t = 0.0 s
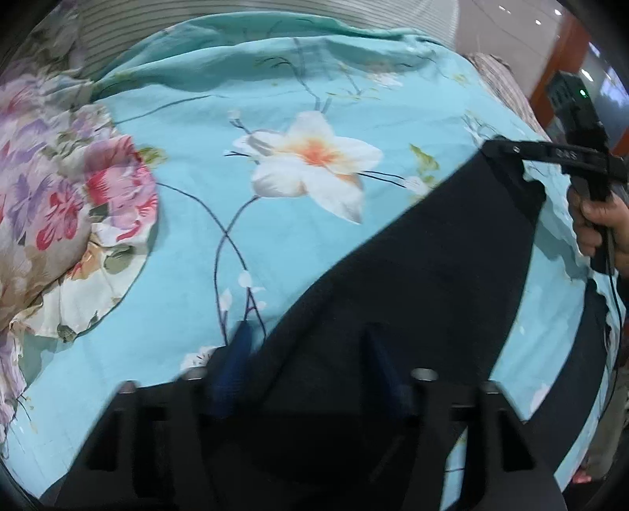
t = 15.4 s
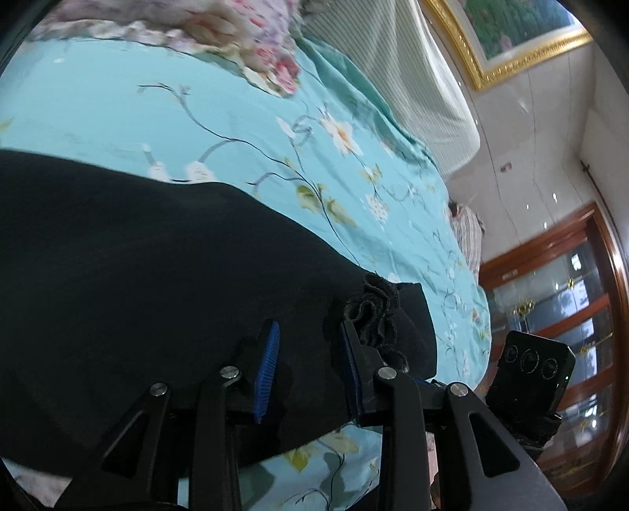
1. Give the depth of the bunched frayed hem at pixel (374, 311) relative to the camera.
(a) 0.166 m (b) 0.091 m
a
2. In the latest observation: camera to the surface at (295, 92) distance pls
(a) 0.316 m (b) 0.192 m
a
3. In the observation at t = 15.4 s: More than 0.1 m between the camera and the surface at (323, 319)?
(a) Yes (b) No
a
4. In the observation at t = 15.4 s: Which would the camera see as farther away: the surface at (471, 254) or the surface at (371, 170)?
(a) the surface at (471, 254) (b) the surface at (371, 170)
a
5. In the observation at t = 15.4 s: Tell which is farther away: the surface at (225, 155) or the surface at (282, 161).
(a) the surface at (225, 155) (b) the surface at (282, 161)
b
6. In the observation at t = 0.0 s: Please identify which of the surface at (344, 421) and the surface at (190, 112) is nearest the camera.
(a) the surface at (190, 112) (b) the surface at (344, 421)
b
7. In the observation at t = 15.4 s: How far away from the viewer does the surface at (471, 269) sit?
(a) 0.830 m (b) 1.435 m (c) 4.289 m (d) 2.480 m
b
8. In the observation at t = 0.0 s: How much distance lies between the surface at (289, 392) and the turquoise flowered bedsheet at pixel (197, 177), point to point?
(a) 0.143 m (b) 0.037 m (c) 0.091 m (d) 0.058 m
a
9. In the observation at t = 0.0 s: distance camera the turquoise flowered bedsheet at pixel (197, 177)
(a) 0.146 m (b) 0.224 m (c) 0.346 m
a
